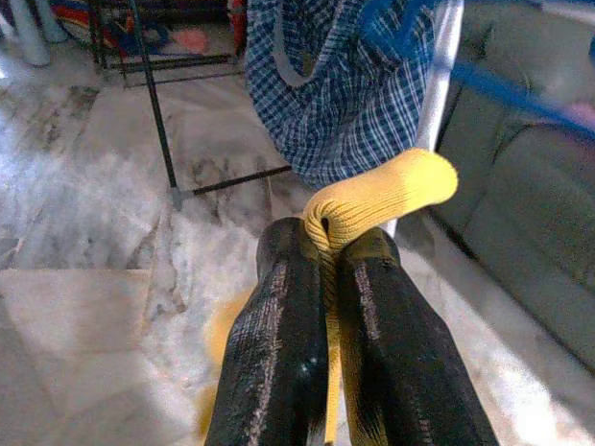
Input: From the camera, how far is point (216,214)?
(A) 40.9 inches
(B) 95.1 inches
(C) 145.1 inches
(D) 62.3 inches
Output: A
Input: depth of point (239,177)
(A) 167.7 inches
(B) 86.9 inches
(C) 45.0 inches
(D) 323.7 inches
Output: C
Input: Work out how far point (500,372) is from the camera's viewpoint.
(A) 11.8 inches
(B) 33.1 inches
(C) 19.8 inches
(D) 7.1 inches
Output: B
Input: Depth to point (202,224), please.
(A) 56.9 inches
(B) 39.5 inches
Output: B
